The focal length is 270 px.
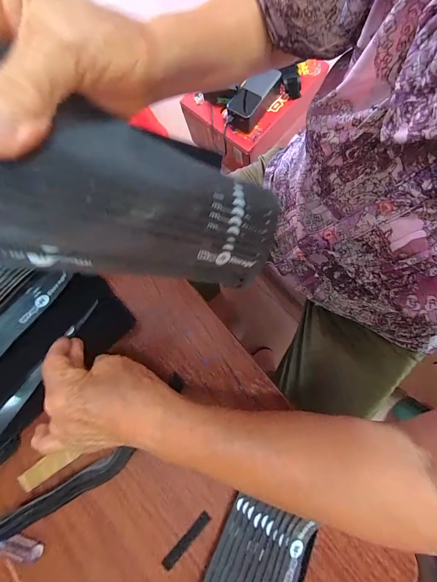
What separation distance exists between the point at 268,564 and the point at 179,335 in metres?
0.21

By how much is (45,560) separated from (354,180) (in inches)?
17.66

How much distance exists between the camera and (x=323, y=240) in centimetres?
27.8

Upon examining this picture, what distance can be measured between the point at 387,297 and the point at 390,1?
0.23m

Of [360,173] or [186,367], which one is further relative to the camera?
[186,367]

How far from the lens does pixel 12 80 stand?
0.11 meters

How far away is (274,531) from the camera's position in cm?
28.7

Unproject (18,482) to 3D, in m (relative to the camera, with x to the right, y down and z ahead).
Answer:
(-0.188, 0.172, 0.335)

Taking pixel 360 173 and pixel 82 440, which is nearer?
pixel 360 173

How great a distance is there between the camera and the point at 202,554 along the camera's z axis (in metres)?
0.31

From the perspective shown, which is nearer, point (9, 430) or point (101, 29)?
point (101, 29)

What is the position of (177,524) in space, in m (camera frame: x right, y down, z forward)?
(-0.032, 0.205, 0.313)

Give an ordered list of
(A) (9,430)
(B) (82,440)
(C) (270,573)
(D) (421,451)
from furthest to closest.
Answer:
1. (A) (9,430)
2. (C) (270,573)
3. (B) (82,440)
4. (D) (421,451)

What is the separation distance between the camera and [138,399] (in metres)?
0.23

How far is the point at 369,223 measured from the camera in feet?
0.70

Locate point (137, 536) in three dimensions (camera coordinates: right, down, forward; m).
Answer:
(-0.068, 0.214, 0.316)

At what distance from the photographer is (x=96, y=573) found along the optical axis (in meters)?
0.32

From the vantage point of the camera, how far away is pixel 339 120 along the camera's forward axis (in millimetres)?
193

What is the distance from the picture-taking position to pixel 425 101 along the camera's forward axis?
0.422 feet

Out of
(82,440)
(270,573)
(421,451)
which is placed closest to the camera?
(421,451)

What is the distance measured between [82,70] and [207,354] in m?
0.27

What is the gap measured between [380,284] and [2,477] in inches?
16.40

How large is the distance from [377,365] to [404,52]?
1.222 ft
